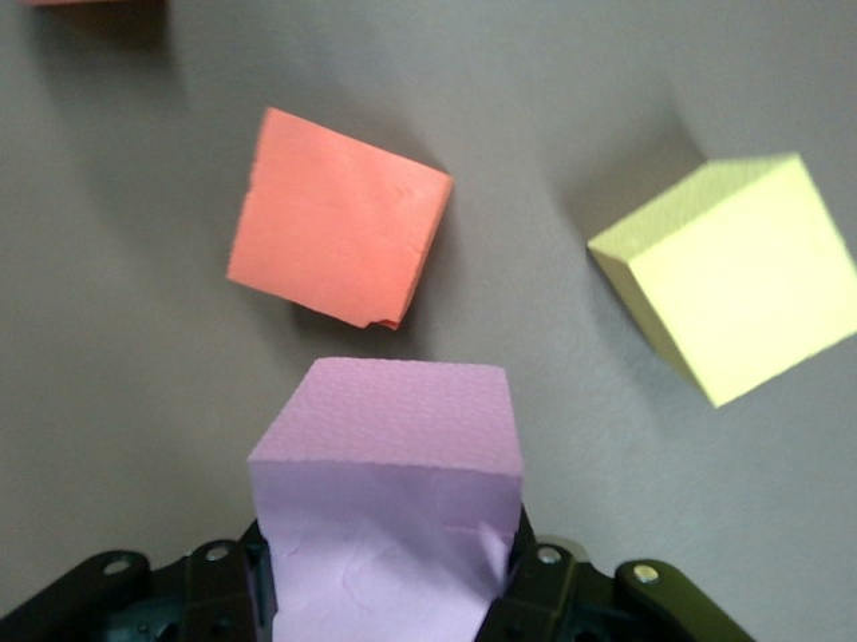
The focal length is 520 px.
- how wide would u say the orange foam cube @ (340, 217) is
(in cm) Round it.
- 6 cm
- Which is further into the scene, the lilac-pink foam cube @ (388, 468) or the orange foam cube @ (340, 217)?
- the orange foam cube
- distance from the lilac-pink foam cube @ (388, 468) to the orange foam cube @ (340, 217), in cm? Round it.
- 9 cm
